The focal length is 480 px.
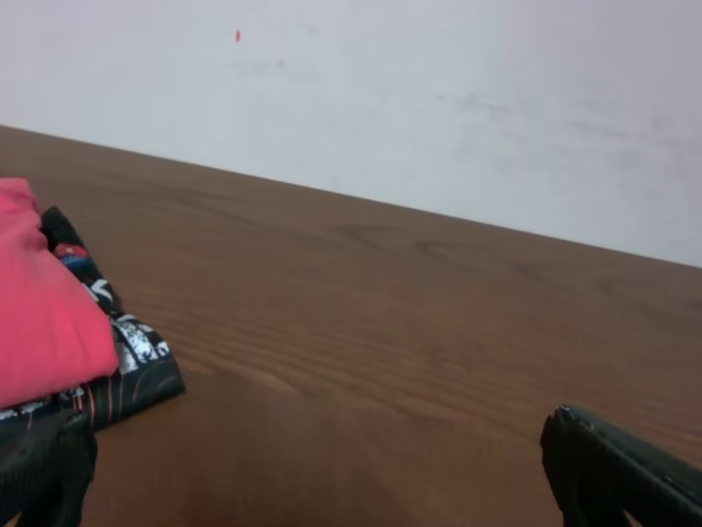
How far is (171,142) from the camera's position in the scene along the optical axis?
61.2 centimetres

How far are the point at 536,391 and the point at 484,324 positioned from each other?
0.080 m

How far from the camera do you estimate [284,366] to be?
34.2cm

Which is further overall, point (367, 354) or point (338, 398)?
point (367, 354)

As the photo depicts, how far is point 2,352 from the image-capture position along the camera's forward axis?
22.3 centimetres

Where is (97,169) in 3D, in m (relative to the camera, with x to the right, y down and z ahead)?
(-0.308, -0.115, 0.557)

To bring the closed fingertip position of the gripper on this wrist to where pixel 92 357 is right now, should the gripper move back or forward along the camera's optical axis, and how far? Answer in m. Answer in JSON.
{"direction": "forward", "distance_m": 0.152}

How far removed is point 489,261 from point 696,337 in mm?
208

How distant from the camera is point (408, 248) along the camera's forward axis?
53.0cm

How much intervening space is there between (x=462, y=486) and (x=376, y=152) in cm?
41.0

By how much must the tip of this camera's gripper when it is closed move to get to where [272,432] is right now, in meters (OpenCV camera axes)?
(-0.042, 0.071, 0.198)

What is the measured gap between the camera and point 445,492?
0.282m

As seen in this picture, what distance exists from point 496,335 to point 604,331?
0.119 m

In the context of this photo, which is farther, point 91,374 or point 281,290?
point 281,290

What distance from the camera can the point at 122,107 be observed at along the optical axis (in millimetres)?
596

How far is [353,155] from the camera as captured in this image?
0.597 m

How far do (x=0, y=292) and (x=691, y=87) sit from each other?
2.139ft

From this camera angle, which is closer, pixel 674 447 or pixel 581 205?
pixel 674 447

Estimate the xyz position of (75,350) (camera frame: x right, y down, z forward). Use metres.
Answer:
(-0.146, 0.046, 0.242)

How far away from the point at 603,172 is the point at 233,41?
461 millimetres

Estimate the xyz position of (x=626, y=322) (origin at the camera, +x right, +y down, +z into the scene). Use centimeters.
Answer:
(27.1, 5.8, 48.2)

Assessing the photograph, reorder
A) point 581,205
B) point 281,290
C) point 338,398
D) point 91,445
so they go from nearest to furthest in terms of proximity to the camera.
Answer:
point 91,445
point 338,398
point 281,290
point 581,205

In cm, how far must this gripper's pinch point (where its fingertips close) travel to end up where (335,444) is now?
21.5

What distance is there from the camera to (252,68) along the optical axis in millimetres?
557

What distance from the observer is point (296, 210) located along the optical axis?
1.840ft

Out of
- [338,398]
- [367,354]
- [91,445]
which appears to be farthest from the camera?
[367,354]

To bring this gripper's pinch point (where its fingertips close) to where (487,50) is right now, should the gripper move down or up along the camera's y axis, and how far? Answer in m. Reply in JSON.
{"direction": "up", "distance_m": 0.266}
